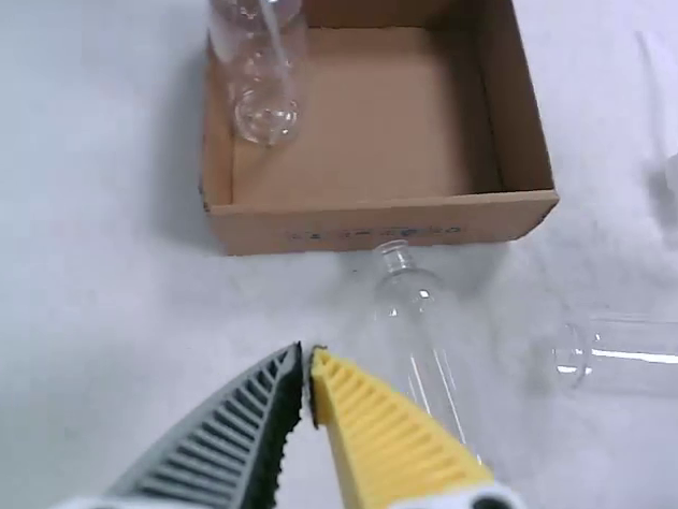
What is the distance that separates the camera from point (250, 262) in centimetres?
24.5

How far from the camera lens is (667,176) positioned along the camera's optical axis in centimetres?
25.8

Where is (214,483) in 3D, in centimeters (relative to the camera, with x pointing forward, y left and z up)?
(8.3, 2.1, -3.9)

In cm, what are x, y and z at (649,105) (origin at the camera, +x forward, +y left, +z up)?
(27.2, -17.4, 8.3)

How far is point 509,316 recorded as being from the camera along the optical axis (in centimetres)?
23.8

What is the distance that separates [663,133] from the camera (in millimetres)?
267

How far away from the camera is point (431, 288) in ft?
0.79

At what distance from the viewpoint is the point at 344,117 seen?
0.28m

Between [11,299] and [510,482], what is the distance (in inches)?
9.91

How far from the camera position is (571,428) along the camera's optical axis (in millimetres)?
225

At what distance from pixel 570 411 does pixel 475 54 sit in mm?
209

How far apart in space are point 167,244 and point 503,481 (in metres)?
0.20

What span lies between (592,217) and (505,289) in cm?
6.2

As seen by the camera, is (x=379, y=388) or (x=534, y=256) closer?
(x=379, y=388)

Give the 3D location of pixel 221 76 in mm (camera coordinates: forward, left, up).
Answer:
(250, 60, 91)

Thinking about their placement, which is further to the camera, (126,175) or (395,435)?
(126,175)

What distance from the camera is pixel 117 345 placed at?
23.2cm

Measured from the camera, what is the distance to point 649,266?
245 mm

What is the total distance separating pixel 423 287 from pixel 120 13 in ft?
0.80

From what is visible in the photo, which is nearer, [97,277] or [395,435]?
[395,435]

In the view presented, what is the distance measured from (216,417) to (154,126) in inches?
8.40
